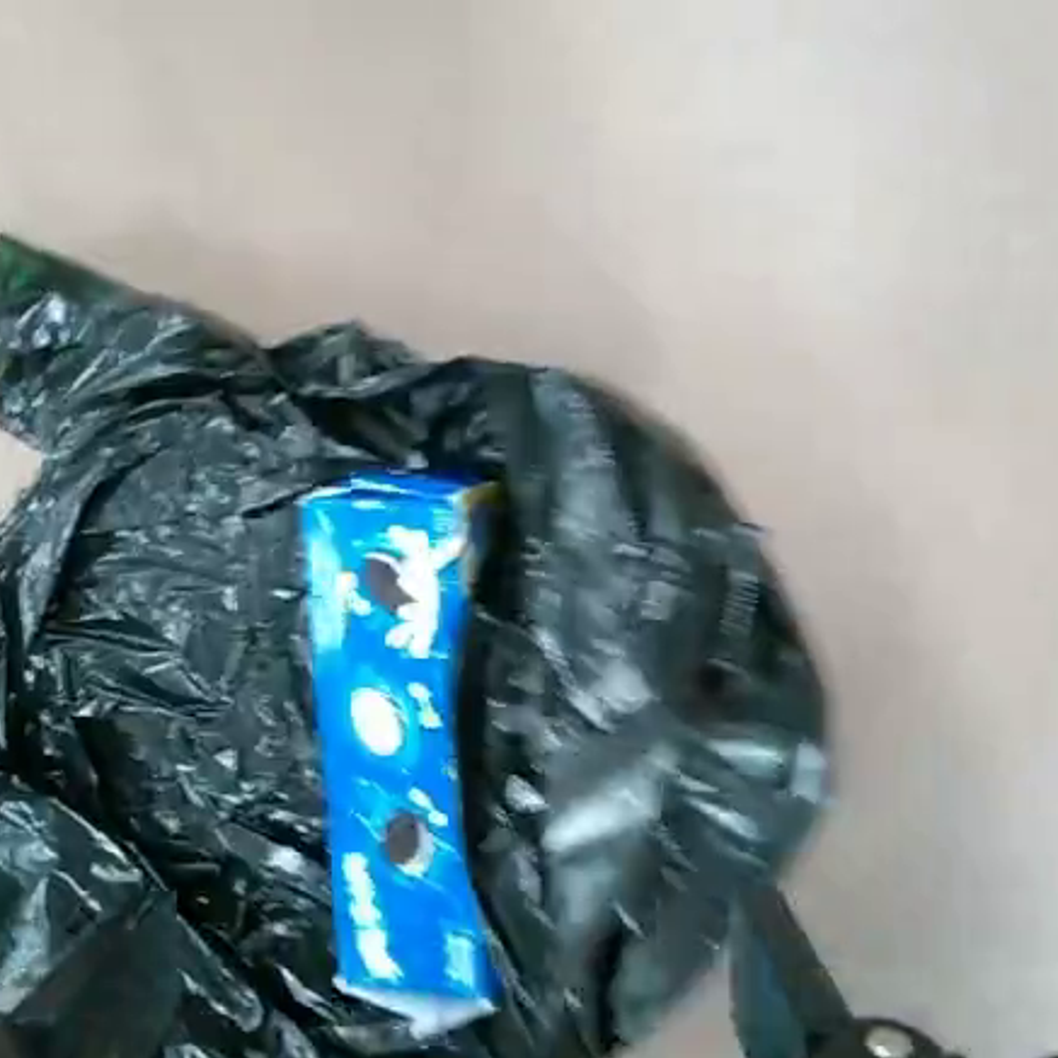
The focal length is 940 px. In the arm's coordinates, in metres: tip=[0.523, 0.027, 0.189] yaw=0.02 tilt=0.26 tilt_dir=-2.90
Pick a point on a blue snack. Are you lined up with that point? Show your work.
Blue snack: pixel (398, 775)
Spot straight below the gripper: (565, 737)
Gap right in the picture: about -0.066 m
Gap up in the picture: about -0.035 m
Picture right, in the arm's axes = (cos(yaw), sin(yaw)) = (cos(0.02), sin(0.02)) = (1.000, 0.020)
Picture up, in the arm's axes = (-sin(yaw), cos(yaw)) = (-0.020, 1.000)
Move = gap right * picture right + gap up * picture up = -0.066 * (1.000, 0.020) + (-0.035) * (-0.020, 1.000) = (-0.065, -0.036) m
New position = tip + move = (0.523, 0.027) + (-0.065, -0.036) = (0.458, -0.009) m
Distance to move = sqrt((-0.065)^2 + (-0.036)^2) = 0.074 m
Lined up (within 0.02 m)? 0.074 >= 0.02, so no
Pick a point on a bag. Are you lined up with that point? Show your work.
Bag: pixel (165, 727)
Spot straight below the gripper: (565, 737)
Gap right in the picture: about -0.195 m
Gap up in the picture: about -0.048 m
Picture right, in the arm's axes = (cos(yaw), sin(yaw)) = (cos(0.02), sin(0.02)) = (1.000, 0.020)
Picture up, in the arm's axes = (-sin(yaw), cos(yaw)) = (-0.020, 1.000)
Move = gap right * picture right + gap up * picture up = -0.195 * (1.000, 0.020) + (-0.048) * (-0.020, 1.000) = (-0.194, -0.052) m
New position = tip + move = (0.523, 0.027) + (-0.194, -0.052) = (0.329, -0.025) m
Distance to move = sqrt((-0.194)^2 + (-0.052)^2) = 0.201 m
Lined up (within 0.02 m)? 0.201 >= 0.02, so no
